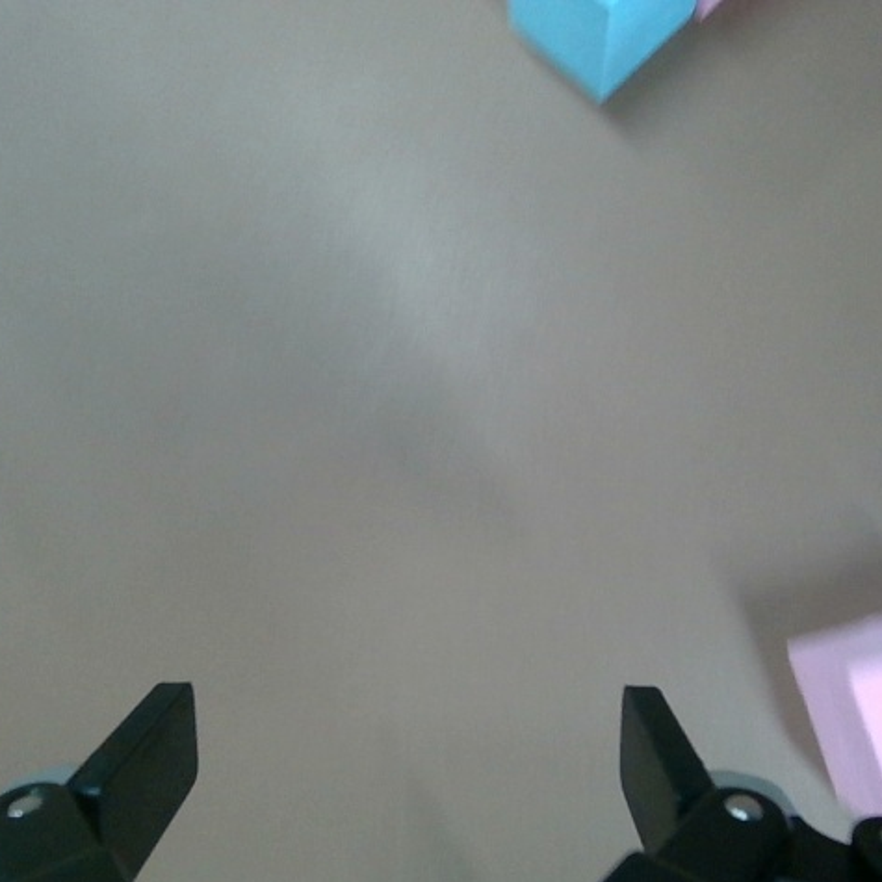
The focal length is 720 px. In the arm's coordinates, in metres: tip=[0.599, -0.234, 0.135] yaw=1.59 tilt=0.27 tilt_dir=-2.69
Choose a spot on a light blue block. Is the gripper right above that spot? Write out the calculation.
Light blue block: pixel (598, 41)
Where the gripper would land: (468, 652)
Error right in the image: about 0.064 m
Error up in the image: about 0.250 m
Image right, in the arm's axes = (cos(yaw), sin(yaw)) = (cos(1.59), sin(1.59)) = (-0.019, 1.000)
Image up, in the arm's axes = (-sin(yaw), cos(yaw)) = (-1.000, -0.019)
Move = error right * image right + error up * image up = 0.064 * (-0.019, 1.000) + 0.250 * (-1.000, -0.019) = (-0.251, 0.059) m
New position = tip + move = (0.599, -0.234) + (-0.251, 0.059) = (0.348, -0.175) m
Length of the move = sqrt((-0.251)^2 + 0.059^2) = 0.258 m
Lined up (within 0.02 m)? 0.258 >= 0.02, so no
